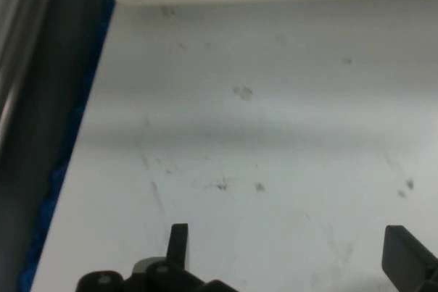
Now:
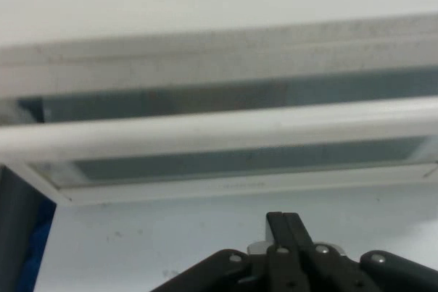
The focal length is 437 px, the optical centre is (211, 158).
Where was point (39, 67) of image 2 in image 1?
out of view
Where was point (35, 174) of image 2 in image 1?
out of view
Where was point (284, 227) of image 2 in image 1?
on the gripper
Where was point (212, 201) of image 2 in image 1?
[291, 11]
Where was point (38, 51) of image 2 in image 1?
out of view
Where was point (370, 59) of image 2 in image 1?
out of view
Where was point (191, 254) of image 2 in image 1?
[263, 68]
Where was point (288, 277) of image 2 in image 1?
on the gripper
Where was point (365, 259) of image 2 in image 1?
on the gripper
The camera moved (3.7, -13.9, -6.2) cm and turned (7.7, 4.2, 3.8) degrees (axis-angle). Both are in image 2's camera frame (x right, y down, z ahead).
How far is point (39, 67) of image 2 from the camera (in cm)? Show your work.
In image 1: out of view, so can't triangulate
Depth by eye ≈ 26.0 cm
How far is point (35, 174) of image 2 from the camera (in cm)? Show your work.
In image 1: out of view, so can't triangulate
Depth by eye ≈ 38.9 cm
